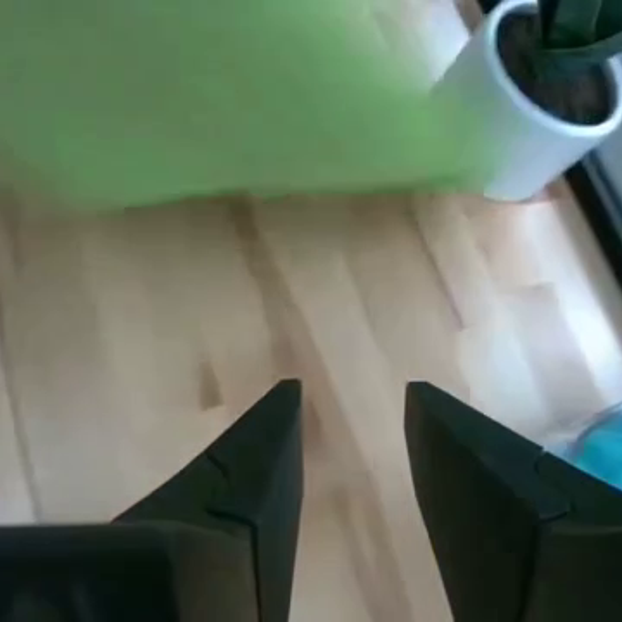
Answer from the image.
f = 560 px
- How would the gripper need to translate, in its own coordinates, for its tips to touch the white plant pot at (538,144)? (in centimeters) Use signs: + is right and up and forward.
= [11.3, 3.3, 22.8]
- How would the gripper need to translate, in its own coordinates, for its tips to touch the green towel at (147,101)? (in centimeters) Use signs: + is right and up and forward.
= [-10.4, 5.5, 23.4]
